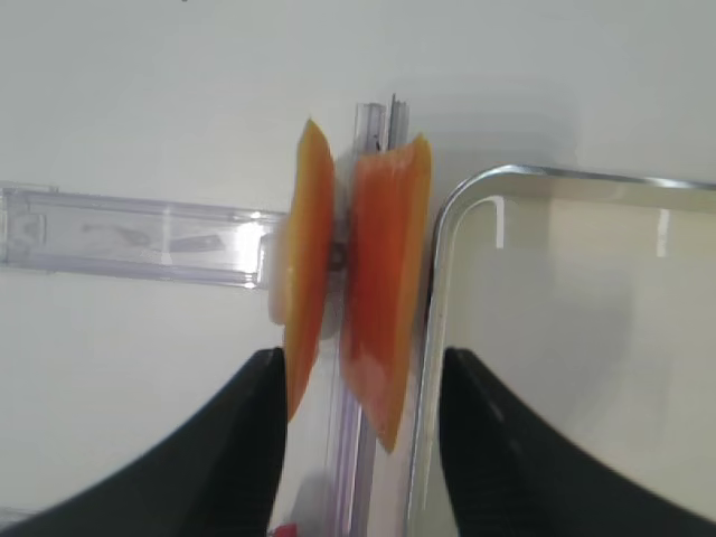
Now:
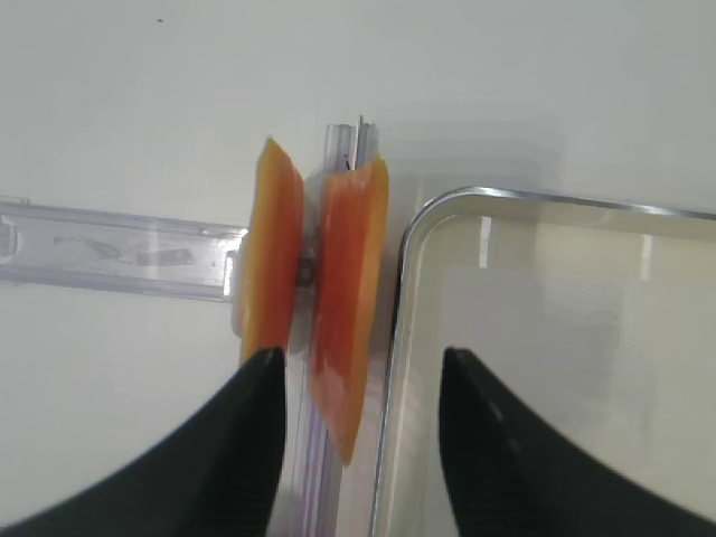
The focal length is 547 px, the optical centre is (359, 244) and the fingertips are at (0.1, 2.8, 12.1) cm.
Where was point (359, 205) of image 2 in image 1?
[399, 186]
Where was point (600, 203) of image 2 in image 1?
[619, 177]
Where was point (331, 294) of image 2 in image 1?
[367, 279]
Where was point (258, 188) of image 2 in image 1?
[299, 171]
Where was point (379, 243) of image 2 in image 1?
[422, 225]
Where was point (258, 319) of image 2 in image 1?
[300, 306]
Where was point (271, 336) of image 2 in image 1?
[309, 322]
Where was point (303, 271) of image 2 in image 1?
[335, 255]
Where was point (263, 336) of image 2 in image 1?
[303, 323]
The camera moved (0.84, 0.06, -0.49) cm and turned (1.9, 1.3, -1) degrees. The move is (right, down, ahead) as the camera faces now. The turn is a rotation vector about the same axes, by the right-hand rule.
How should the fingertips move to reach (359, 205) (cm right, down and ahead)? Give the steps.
Match in image 1: (399, 186)
Lens distortion: small
Corrected for the turn = (399, 186) rotated by (-1.9, -1.3, 1) degrees = (387, 205)
Parallax in x = 387 − 359 = 28 px
Pixels from centre = 387 − 359 = 28 px
Depth = (focal length × move right − pixels from centre × move ahead) / parallax = (547 × 0.84 − 28 × (-0.49)) / 28 = (459.48 − (-13.72)) / 28 = 473.2 / 28 = 16.9 cm
Right of the camera = (x − centre x) × depth / focal length = (359 − 359) × 16.9 / 547 = 0.0 cm
Down from the camera = (y − centre y) × depth / focal length = (205 − 244) × 16.9 / 547 = -1.2 cm
From the fingertips = (right, down, depth) − fingertips = (0.0, -1.2, 16.9) − (0.1, 2.8, 12.1) = (-0.1, -4.0, 4.8) cm
Between the fingers? no
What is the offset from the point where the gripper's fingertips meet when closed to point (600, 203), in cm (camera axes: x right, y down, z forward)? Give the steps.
Match in image 1: (619, 177)
Lens distortion: small
Corrected for the turn = (619, 177) rotated by (-1.9, -1.3, 1) degrees = (604, 200)
Parallax in x = 604 − 600 = 4 px, too small to triangulate
Estimated depth ≈ 22.5 cm
Right of the camera = (x − centre x) × depth / focal length = (600 − 359) × 22.5 / 547 = 9.9 cm
Down from the camera = (y − centre y) × depth / focal length = (203 − 244) × 22.5 / 547 = -1.7 cm
From the fingertips = (right, down, depth) − fingertips = (9.9, -1.7, 22.5) − (0.1, 2.8, 12.1) = (9.8, -4.5, 10.4) cm
Between the fingers? no
